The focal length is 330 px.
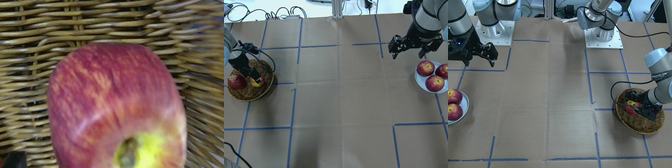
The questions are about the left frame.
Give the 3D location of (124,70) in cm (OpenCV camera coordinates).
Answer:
(0.5, -0.6, 13.5)

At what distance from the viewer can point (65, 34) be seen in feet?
0.58

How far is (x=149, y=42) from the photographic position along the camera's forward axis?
19.0 centimetres

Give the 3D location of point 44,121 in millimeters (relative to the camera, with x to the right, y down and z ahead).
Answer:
(-41, 23, 198)

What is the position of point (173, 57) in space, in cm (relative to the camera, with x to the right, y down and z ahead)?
(3.7, -1.6, 19.7)

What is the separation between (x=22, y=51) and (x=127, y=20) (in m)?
0.06

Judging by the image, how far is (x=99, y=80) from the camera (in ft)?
0.44

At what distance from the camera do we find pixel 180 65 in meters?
0.20

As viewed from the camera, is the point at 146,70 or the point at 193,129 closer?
the point at 146,70

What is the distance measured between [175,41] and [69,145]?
9.2 cm

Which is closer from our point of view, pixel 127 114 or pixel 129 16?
pixel 127 114

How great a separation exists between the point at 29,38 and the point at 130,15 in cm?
5.7

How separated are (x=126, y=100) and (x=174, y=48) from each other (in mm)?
76

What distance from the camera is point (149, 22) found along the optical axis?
0.603 ft

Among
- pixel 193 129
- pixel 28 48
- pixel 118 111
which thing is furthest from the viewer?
pixel 193 129

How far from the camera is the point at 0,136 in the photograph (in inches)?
7.84

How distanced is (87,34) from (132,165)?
0.08m

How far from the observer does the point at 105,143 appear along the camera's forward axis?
13.0 cm

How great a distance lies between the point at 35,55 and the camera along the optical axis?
18.0 centimetres

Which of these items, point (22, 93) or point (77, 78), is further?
point (22, 93)

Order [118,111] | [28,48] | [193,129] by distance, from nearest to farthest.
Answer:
[118,111] → [28,48] → [193,129]

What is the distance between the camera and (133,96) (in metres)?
0.13

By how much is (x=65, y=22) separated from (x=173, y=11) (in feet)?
0.20
